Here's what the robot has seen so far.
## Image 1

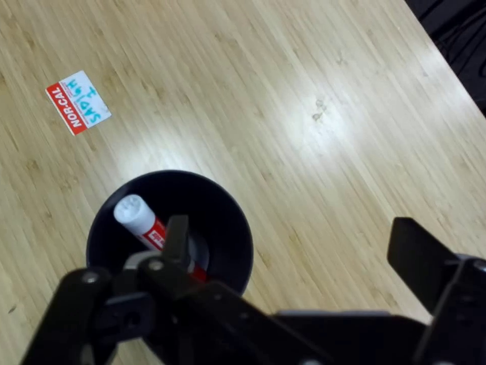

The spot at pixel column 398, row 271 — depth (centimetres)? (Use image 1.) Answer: The z-distance from the camera to the spot at pixel column 398, row 271 is 15.7 centimetres.
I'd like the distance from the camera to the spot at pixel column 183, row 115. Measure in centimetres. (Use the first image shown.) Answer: Judging by eye, the spot at pixel column 183, row 115 is 33.4 centimetres from the camera.
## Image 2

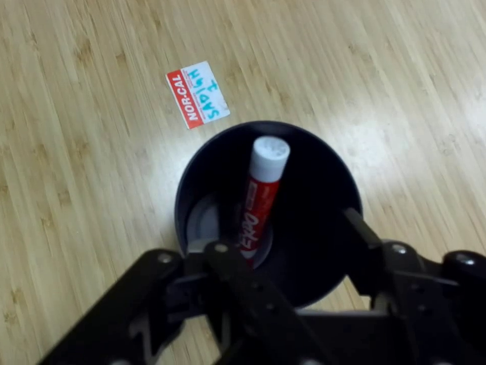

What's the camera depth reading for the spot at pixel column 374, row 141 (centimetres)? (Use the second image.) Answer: In camera coordinates, the spot at pixel column 374, row 141 has a depth of 31.8 centimetres.
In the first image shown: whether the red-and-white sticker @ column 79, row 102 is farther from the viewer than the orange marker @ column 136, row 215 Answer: yep
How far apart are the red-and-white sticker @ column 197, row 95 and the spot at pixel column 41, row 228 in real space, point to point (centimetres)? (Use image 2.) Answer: The actual distance between the red-and-white sticker @ column 197, row 95 and the spot at pixel column 41, row 228 is close to 15.6 centimetres.
